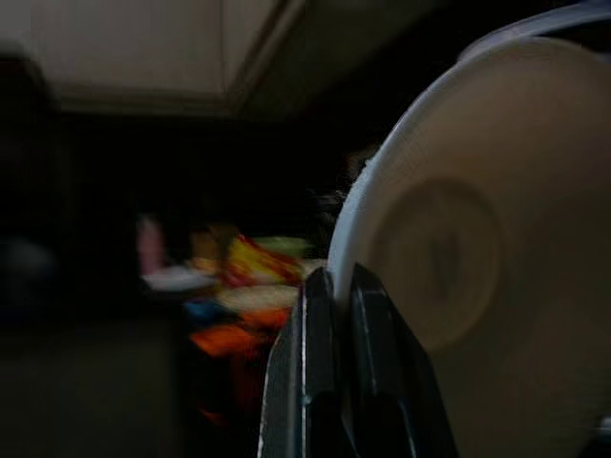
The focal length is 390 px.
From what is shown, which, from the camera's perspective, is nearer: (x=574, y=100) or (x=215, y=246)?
(x=574, y=100)

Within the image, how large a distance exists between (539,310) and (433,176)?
2.97 inches

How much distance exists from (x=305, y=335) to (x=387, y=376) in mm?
17

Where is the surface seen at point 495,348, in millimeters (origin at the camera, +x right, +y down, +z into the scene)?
(75, 51, 152)

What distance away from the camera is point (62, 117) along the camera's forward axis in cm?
96.7

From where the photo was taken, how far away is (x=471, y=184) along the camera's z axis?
14.6cm

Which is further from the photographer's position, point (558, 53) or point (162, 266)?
point (162, 266)

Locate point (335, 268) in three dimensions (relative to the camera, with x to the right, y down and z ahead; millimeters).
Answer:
(7, 11, 89)

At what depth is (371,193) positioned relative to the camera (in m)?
0.089

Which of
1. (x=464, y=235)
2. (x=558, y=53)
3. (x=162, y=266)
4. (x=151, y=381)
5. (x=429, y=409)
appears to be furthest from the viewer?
(x=162, y=266)

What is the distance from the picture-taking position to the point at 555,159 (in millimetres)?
142

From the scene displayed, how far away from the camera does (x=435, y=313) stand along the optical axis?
14.9cm

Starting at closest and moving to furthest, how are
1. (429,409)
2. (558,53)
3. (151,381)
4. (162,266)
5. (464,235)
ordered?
(429,409) < (558,53) < (464,235) < (151,381) < (162,266)

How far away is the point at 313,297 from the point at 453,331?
0.302 ft

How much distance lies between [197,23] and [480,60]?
3.033 ft

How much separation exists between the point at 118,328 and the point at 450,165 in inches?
36.70

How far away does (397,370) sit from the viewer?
0.226 ft

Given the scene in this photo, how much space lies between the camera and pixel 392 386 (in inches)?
2.61

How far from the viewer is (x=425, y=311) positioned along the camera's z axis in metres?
0.146

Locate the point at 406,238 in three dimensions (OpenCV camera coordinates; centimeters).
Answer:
(3.6, 0.6, 13.9)

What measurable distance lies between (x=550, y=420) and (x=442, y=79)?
0.131 metres

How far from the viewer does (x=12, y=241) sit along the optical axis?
114.7cm

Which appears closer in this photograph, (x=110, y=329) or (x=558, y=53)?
(x=558, y=53)
